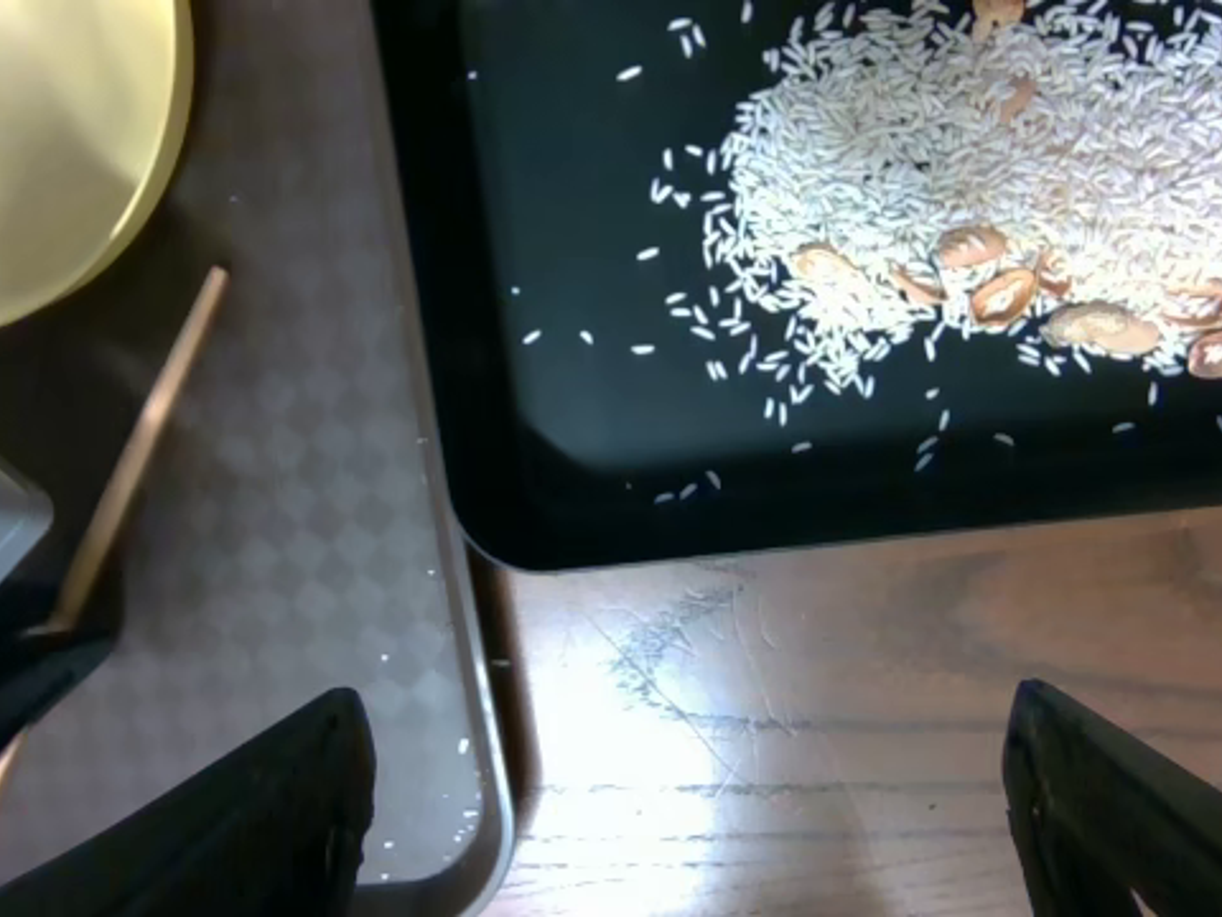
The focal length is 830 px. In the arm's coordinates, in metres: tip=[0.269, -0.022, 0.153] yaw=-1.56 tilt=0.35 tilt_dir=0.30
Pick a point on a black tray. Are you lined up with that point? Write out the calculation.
Black tray: pixel (586, 429)
Going straight down, the gripper lands at: (726, 533)
Gap right in the image ≈ -0.045 m
Gap up in the image ≈ 0.027 m
Image right, in the arm's axes = (cos(yaw), sin(yaw)) = (cos(-1.56), sin(-1.56)) = (0.011, -1.000)
Image up, in the arm's axes = (-sin(yaw), cos(yaw)) = (1.000, 0.011)
Move = gap right * image right + gap up * image up = -0.045 * (0.011, -1.000) + 0.027 * (1.000, 0.011) = (0.027, 0.045) m
New position = tip + move = (0.269, -0.022) + (0.027, 0.045) = (0.296, 0.023) m
Length of the move = sqrt(0.027^2 + 0.045^2) = 0.052 m
Lined up (within 0.02 m)? 0.052 >= 0.02, so no
